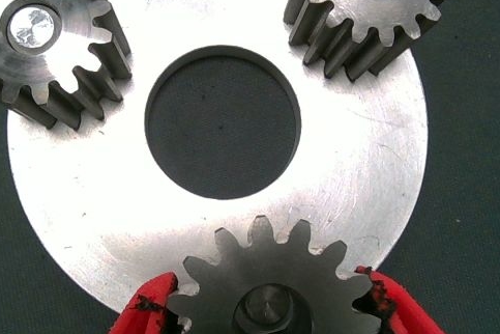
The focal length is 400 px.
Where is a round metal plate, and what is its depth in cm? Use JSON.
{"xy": [113, 219], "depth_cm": 12.3}
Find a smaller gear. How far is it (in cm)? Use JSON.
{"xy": [46, 50], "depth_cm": 10.1}
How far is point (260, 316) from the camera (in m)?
0.088
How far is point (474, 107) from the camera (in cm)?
13.9
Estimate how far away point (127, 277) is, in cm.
12.2
